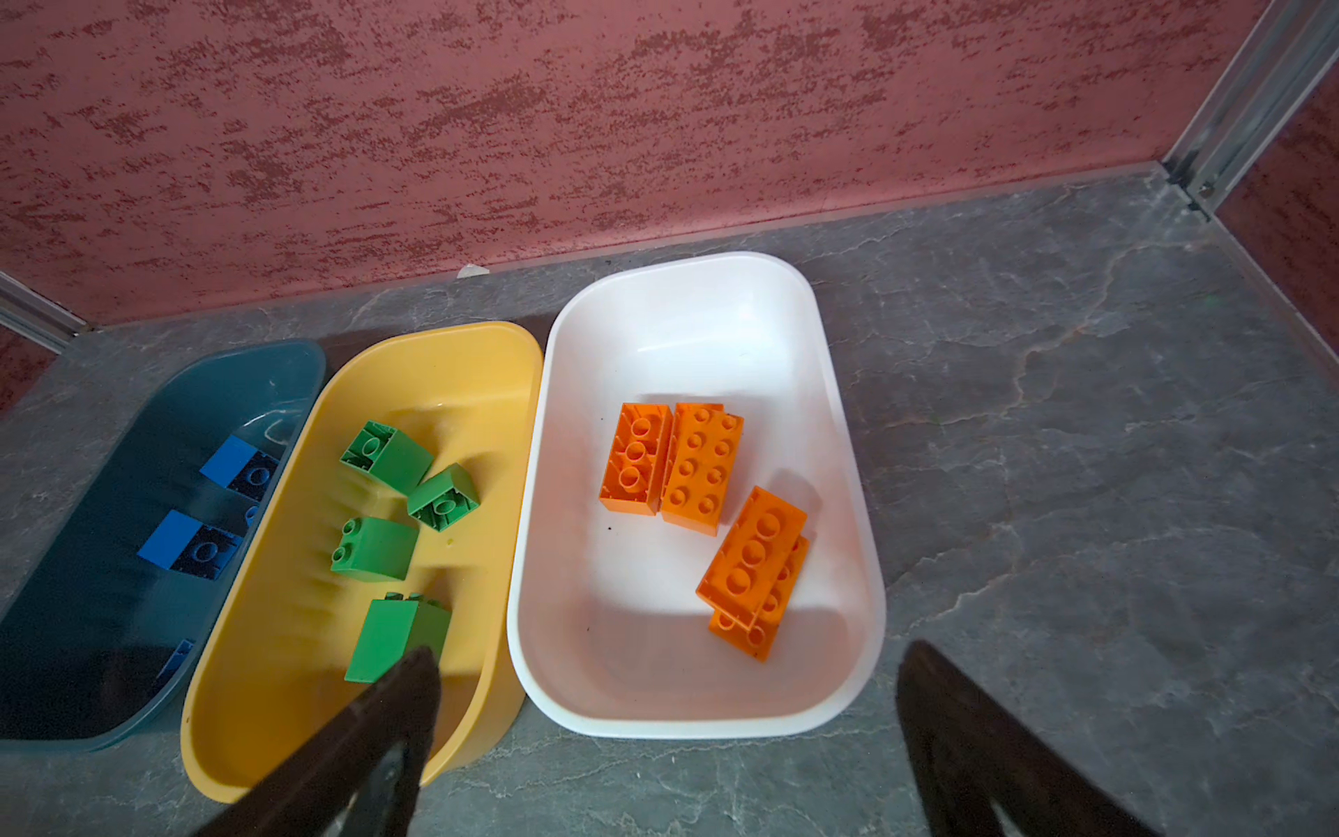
Which way would a fan aimed from the orange brick at [746, 568] at the green brick at [383, 451] push the air, right or left as seen by the camera? left
Would a hand coming straight in from the right edge of the frame pass the green brick at [383, 451]'s horizontal position before reaching the orange brick at [746, 568]'s? no
